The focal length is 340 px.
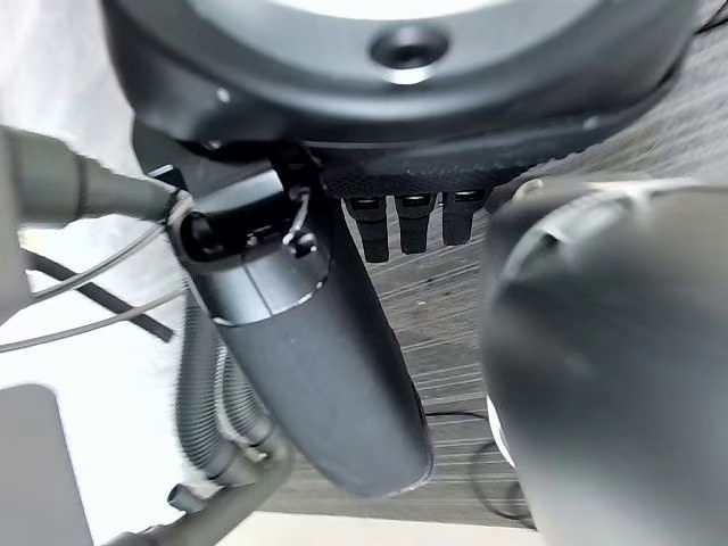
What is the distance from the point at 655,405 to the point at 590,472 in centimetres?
2.6

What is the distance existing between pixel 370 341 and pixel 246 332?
26mm

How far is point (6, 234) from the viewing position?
0.15 metres

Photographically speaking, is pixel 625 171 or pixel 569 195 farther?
pixel 625 171

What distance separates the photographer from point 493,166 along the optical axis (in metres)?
0.06

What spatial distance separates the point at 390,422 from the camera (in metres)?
0.08

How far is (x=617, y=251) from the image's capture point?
0.326 ft

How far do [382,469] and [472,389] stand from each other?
59.0 cm

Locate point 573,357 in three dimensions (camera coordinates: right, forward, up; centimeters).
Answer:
(6.2, 10.0, -2.1)

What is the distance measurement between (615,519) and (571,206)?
0.303 ft

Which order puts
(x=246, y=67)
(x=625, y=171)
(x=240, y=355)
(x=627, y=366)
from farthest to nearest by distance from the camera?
(x=625, y=171) > (x=627, y=366) > (x=240, y=355) > (x=246, y=67)

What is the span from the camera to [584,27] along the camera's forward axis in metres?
0.04

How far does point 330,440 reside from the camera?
3.06 inches

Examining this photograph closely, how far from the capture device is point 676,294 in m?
0.09

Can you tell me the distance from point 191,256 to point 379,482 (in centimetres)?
7.1

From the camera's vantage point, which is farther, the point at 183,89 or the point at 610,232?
the point at 610,232

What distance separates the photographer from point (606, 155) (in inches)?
18.94

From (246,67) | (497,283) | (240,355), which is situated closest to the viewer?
(246,67)

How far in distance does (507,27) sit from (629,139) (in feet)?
1.90

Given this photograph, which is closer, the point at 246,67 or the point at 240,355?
the point at 246,67

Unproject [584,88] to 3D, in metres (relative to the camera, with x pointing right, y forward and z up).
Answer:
(0.031, 0.047, 0.028)

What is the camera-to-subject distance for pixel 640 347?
0.293 ft

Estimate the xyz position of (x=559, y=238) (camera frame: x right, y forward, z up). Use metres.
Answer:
(0.064, 0.112, 0.016)
